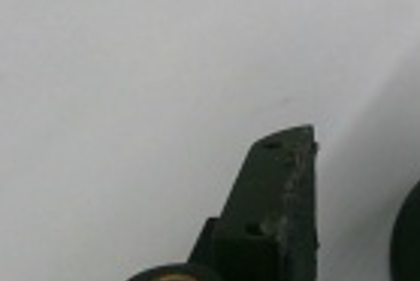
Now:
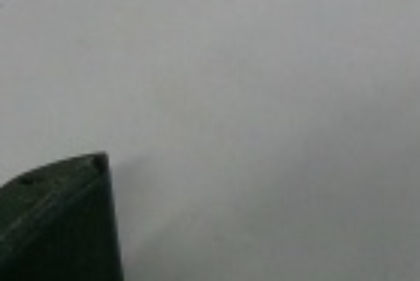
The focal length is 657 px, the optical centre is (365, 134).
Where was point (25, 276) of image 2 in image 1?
on the gripper
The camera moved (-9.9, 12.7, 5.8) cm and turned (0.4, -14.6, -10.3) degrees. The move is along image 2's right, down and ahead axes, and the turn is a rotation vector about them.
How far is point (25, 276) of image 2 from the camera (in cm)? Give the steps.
Same point in image 1: it moves with the camera, so can't triangulate
Depth by eye ≈ 6.3 cm
